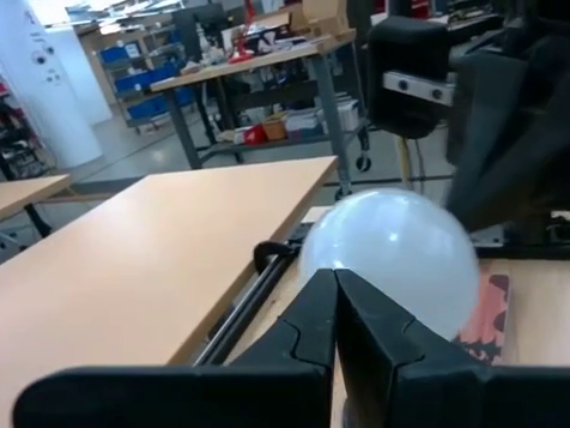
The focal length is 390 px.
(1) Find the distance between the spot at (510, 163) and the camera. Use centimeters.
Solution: 14.6 centimeters or so.
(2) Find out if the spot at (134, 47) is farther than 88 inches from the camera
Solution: yes
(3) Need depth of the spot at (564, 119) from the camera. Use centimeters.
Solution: Approximately 14.5 centimeters.
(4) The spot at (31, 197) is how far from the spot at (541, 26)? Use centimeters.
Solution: Close to 161.8 centimeters.
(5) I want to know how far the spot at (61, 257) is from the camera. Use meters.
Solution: Somewhere near 0.951 meters.
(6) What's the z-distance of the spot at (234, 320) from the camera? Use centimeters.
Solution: Its depth is about 55.0 centimeters.
